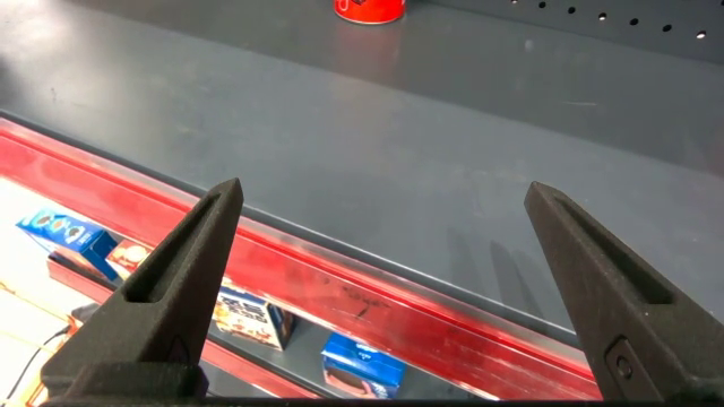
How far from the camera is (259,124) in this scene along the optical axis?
22.2 cm

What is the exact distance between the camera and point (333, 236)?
17.3 cm

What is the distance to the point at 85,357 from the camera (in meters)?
0.063

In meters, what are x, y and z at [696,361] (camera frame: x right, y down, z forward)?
(0.059, 0.028, 0.064)

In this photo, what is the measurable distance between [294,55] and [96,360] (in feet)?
0.812

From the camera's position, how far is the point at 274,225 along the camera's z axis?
17.9 cm

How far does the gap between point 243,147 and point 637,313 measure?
190mm

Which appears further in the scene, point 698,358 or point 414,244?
point 414,244

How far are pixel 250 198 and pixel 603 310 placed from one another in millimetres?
153

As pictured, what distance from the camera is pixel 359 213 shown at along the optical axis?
0.181 metres

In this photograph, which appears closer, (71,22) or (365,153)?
(365,153)

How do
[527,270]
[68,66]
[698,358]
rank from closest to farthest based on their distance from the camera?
1. [698,358]
2. [527,270]
3. [68,66]

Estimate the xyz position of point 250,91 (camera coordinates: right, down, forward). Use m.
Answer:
(-0.073, -0.073, 0.243)

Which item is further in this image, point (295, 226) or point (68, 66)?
point (68, 66)

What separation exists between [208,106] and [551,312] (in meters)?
0.219

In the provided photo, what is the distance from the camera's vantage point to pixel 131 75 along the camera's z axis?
0.252 m

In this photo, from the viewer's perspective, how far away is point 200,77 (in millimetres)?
252

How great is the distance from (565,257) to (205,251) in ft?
0.312

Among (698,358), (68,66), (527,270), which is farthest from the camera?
(68,66)

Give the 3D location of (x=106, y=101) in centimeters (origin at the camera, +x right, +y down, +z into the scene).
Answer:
(-16.1, -6.4, 23.3)

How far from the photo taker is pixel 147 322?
69mm

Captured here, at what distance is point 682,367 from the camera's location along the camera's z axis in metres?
0.063

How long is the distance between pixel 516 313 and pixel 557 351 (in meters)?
0.021
